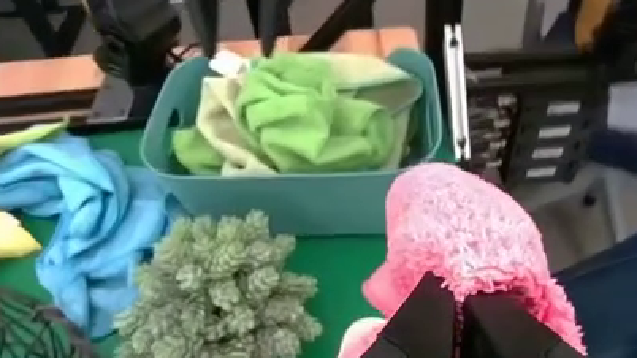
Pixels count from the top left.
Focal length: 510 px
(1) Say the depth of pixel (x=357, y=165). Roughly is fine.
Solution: 47 cm.
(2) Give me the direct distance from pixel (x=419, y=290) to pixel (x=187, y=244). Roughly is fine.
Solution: 33 cm.
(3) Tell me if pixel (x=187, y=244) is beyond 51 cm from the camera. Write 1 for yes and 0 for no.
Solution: 0
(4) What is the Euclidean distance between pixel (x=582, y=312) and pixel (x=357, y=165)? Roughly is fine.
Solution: 37 cm.
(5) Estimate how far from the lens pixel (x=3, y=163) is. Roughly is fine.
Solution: 62 cm.
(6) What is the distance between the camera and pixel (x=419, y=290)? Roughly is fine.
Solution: 9 cm.
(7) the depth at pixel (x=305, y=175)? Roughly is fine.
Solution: 45 cm.
